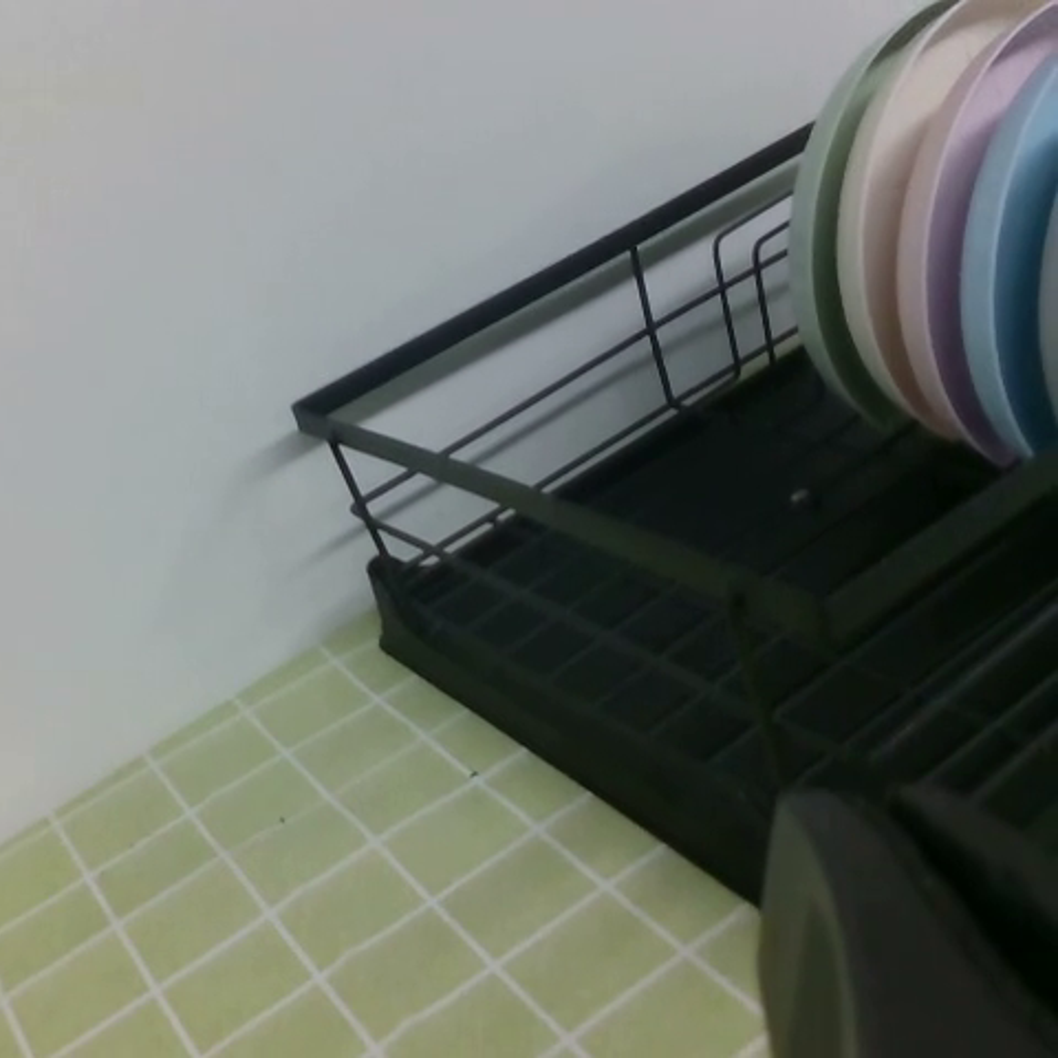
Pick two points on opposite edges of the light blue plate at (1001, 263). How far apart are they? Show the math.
Real span: about 12.8 cm
Edges: (1009, 109), (1009, 446)
Apparent span = 446 - 109 = 337 px
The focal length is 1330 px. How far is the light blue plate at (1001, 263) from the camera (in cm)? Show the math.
Distance = focal length * real span / apparent span = 1330 * 12.8 / 337 = 50.5 cm
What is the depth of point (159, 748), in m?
0.64
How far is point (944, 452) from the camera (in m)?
0.64
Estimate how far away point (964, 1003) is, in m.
0.08
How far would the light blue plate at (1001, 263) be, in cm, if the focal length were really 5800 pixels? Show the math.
Distance = focal length * real span / apparent span = 5800 * 12.8 / 337 = 220.3 cm
